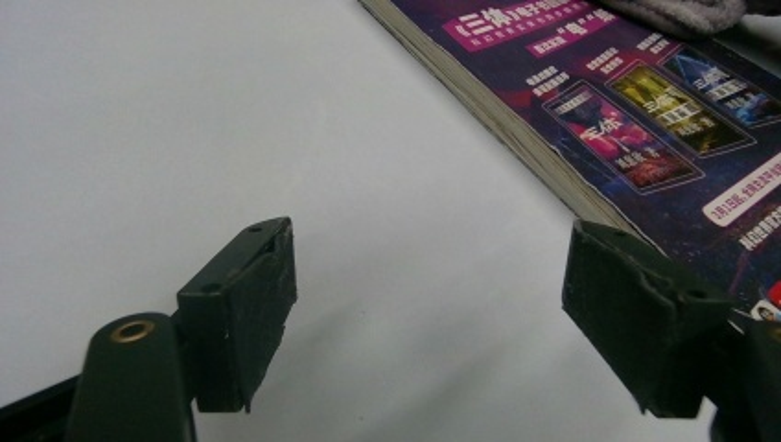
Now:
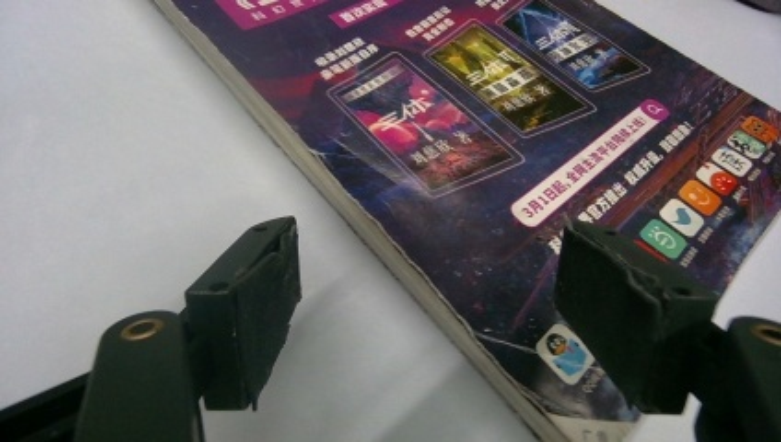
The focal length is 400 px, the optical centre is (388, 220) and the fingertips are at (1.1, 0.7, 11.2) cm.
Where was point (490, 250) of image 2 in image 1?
[695, 239]
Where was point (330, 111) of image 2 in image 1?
[549, 120]
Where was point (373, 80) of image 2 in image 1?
[571, 100]
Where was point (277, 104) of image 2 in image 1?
[513, 109]
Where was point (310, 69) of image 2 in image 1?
[524, 86]
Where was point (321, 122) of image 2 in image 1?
[545, 127]
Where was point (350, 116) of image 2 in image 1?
[564, 126]
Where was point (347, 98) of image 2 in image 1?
[557, 112]
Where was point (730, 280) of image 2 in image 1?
out of view
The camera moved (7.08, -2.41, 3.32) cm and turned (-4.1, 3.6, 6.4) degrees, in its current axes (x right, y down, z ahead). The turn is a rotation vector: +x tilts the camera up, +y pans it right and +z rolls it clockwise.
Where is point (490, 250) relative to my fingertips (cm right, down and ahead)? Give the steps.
Same point in image 1: (695, 239)
Lens distortion: small
Without the rotation = (695, 239) rotated by (4.1, -3.6, -6.4) degrees = (656, 179)
Shift in x = 656 - 490 = 166 px
Pixels from centre = 656 - 388 = 268 px
Depth = (focal length * move right - pixels from centre * move ahead) / shift = (400 * 7.08 - 268 * 3.32) / 166 = (2832 - 889.76) / 166 = 1942.24 / 166 = 11.7 cm
Right of the camera = (x - centre x) * depth / focal length = (490 - 388) * 11.7 / 400 = 3.0 cm
Down from the camera = (y - centre y) * depth / focal length = (250 - 220) * 11.7 / 400 = 0.9 cm
From the fingertips = (right, down, depth) - fingertips = (3.0, 0.9, 11.7) - (1.1, 0.7, 11.2) = (1.9, 0.2, 0.5) cm
Between the fingers? yes
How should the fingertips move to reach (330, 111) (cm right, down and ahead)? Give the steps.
Same point in image 1: (549, 120)
Lens distortion: small
Without the rotation = (549, 120) rotated by (4.1, -3.6, -6.4) degrees = (510, 76)
Shift in x = 510 - 330 = 180 px
Pixels from centre = 510 - 388 = 122 px
Depth = (focal length * move right - pixels from centre * move ahead) / shift = (400 * 7.08 - 122 * 3.32) / 180 = (2832 - 405.04) / 180 = 2426.96 / 180 = 13.5 cm
Right of the camera = (x - centre x) * depth / focal length = (330 - 388) * 13.5 / 400 = -2.0 cm
Down from the camera = (y - centre y) * depth / focal length = (111 - 220) * 13.5 / 400 = -3.7 cm
From the fingertips = (right, down, depth) - fingertips = (-2.0, -3.7, 13.5) - (1.1, 0.7, 11.2) = (-3.1, -4.4, 2.3) cm
Between the fingers? no
